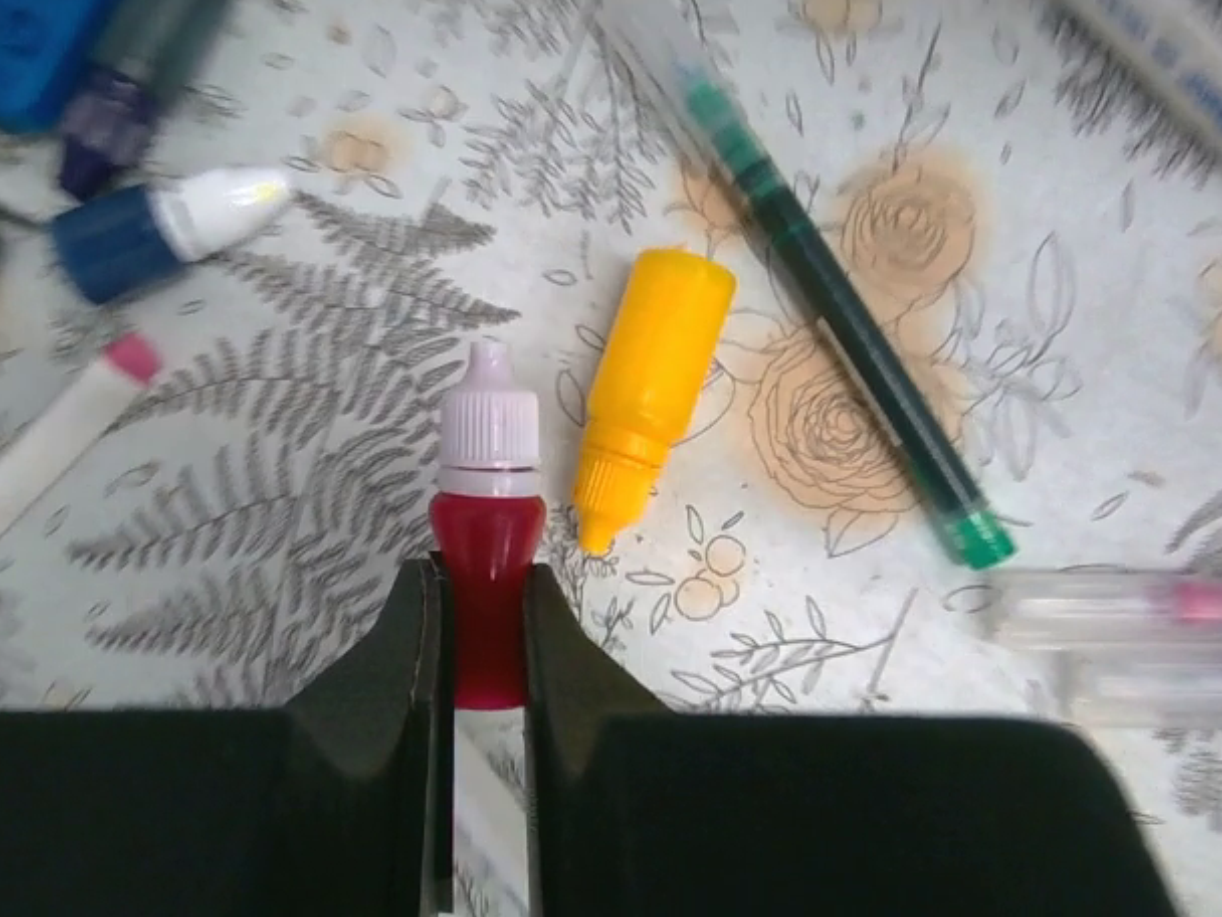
To shrink the gap between the lid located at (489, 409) and the small yellow dropper bottle located at (678, 294), which way in the picture should the lid be slid, right or left?

right

In a horizontally flipped copy of this photo, is the lid to the right or left of the small yellow dropper bottle located at (678, 294)?

right

